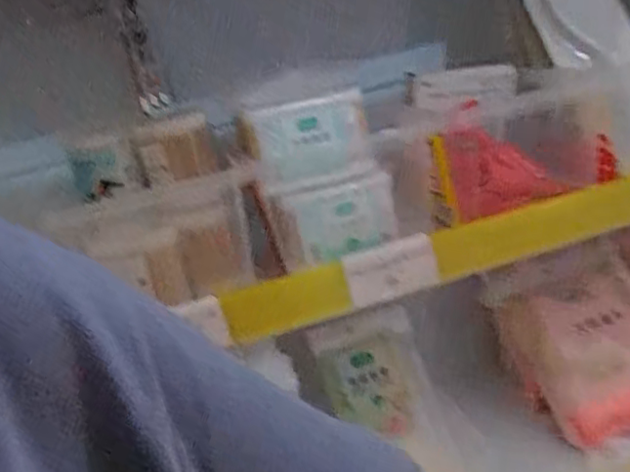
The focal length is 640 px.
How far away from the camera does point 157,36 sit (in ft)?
2.214

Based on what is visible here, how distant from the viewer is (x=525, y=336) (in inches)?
32.29

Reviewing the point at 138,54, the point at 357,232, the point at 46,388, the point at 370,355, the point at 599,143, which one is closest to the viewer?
the point at 46,388

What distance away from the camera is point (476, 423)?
756 millimetres

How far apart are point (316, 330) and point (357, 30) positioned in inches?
13.94

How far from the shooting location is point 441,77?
24.61 inches

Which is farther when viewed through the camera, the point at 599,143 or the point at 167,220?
the point at 599,143

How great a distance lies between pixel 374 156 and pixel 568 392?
44.5 cm

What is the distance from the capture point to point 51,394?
0.580 ft

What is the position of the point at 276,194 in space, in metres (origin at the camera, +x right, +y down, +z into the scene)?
(-0.032, -0.035, 0.543)

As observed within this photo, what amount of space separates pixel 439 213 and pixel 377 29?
18.8 centimetres

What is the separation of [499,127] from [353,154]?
139 mm

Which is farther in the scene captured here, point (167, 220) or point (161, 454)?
point (167, 220)

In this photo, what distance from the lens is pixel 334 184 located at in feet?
1.775

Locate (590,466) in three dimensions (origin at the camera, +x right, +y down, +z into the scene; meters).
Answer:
(0.296, 0.249, 0.691)

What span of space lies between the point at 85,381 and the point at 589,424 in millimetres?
736

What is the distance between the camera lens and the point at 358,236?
1.782ft

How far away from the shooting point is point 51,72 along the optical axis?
58.9cm

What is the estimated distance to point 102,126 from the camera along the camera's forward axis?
57.6 cm

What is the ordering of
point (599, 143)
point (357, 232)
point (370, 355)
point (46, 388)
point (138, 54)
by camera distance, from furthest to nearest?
point (370, 355), point (138, 54), point (599, 143), point (357, 232), point (46, 388)

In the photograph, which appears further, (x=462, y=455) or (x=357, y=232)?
(x=462, y=455)

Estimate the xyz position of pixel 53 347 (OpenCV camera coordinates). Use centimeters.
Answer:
(-7.3, 3.1, 18.0)

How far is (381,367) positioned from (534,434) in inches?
7.85
